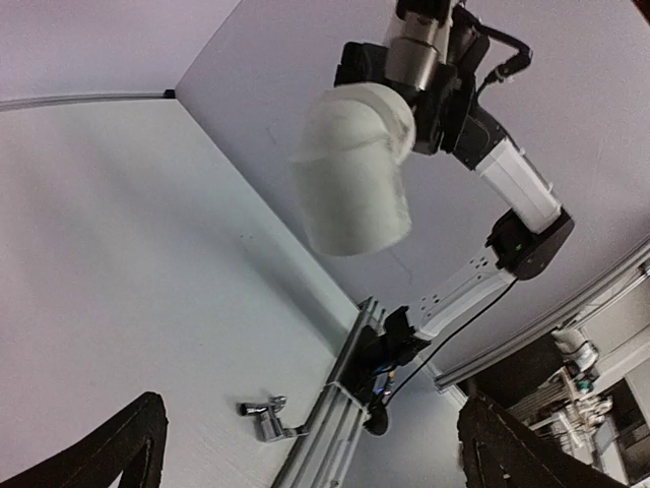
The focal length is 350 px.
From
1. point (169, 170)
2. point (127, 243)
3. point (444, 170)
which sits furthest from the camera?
point (444, 170)

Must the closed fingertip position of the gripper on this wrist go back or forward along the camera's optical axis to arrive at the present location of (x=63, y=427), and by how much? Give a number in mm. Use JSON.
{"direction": "forward", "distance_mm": 156}

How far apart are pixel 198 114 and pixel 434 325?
731mm

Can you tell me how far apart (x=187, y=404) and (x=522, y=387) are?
65.67 inches

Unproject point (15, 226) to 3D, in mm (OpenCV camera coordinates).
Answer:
(-383, -15, 326)

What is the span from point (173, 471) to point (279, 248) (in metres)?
0.493

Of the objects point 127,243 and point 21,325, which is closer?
point 21,325

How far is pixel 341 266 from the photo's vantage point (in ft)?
2.662

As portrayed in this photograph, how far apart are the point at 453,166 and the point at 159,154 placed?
59.2 cm

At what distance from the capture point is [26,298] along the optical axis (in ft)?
0.972

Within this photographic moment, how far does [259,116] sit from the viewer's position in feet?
2.519

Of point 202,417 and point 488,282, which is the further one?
point 488,282

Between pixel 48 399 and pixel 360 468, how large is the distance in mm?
462

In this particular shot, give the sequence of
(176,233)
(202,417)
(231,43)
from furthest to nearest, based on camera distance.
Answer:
(231,43), (176,233), (202,417)

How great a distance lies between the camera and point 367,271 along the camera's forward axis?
801 millimetres

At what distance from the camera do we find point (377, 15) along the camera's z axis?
617 millimetres

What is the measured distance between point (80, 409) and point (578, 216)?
891mm

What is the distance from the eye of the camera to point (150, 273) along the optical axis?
1.498 ft

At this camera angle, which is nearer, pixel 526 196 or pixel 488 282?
pixel 526 196

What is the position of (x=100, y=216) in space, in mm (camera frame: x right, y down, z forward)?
(-319, -32, 443)

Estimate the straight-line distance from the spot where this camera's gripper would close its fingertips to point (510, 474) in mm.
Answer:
57

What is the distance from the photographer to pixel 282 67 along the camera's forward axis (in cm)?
71.9

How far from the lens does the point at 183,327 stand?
44.2cm

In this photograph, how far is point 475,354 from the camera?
0.764 metres

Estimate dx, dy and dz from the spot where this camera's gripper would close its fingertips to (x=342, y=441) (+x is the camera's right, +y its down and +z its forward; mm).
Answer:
(42, 272, 393)

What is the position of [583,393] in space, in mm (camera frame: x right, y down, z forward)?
(2235, 1302, 2090)

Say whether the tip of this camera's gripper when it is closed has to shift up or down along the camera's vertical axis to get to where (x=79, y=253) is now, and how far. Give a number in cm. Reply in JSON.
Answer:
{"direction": "up", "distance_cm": 3.1}
